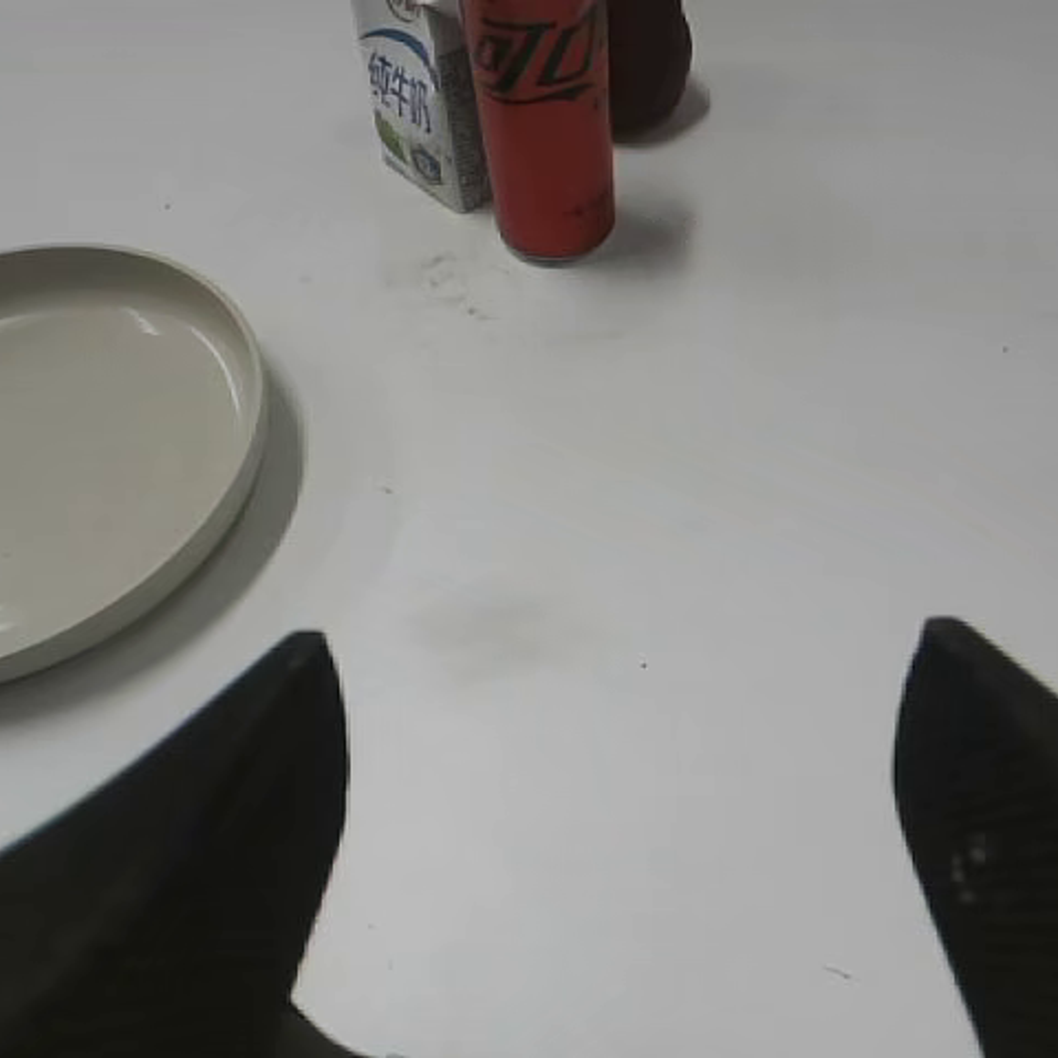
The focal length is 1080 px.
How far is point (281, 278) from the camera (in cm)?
49.8
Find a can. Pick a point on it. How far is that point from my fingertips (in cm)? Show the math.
Where the fingertips would meet: at (627, 715), depth ~ 12.1 cm
Can: at (536, 49), depth ~ 41.1 cm
Forward = object depth - fingertip depth = 41.1 - 12.1 = 29.0 cm
Right of the fingertips ~ -3.7 cm
Down from the fingertips ~ -19.2 cm
Total distance = sqrt(forward**2 + right**2 + down**2) = sqrt(29.0**2 + (-3.7)**2 + (-19.2)**2) = 35.0 cm
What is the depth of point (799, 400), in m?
0.441
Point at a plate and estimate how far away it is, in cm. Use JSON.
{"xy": [95, 380], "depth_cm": 45.4}
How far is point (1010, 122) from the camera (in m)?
0.546
